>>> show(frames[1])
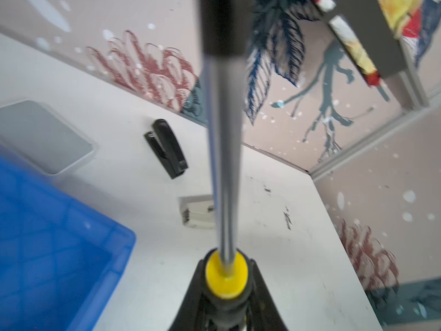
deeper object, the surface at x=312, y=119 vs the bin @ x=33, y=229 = surface at x=312, y=119
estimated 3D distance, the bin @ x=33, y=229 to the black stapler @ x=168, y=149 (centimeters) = 19
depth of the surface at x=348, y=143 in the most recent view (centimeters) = 73
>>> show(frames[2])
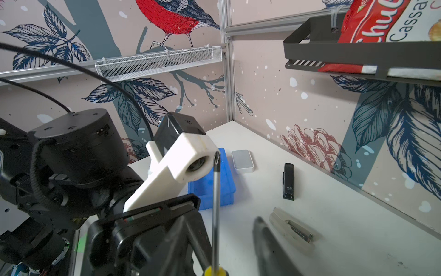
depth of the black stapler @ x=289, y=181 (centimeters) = 46
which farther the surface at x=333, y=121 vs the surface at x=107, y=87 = surface at x=107, y=87
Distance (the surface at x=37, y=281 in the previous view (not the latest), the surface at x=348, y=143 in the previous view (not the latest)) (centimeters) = 90
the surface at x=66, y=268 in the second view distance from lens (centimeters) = 36
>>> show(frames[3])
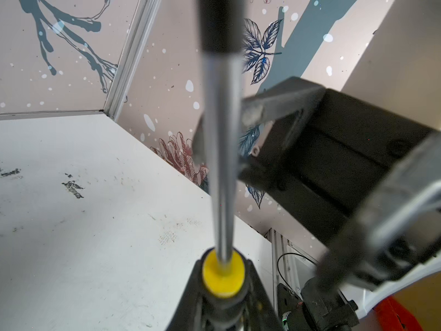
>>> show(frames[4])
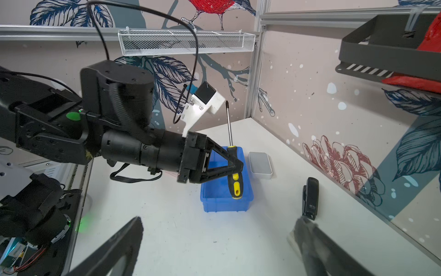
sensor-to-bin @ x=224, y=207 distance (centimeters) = 40
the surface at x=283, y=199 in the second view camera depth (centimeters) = 45
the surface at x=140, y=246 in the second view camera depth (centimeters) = 10
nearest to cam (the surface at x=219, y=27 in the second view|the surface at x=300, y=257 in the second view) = surface at x=300, y=257 in the second view
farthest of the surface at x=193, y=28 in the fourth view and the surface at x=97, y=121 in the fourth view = surface at x=193, y=28 in the fourth view
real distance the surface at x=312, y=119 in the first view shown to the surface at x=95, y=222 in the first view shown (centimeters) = 64
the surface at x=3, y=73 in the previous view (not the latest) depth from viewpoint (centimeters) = 40
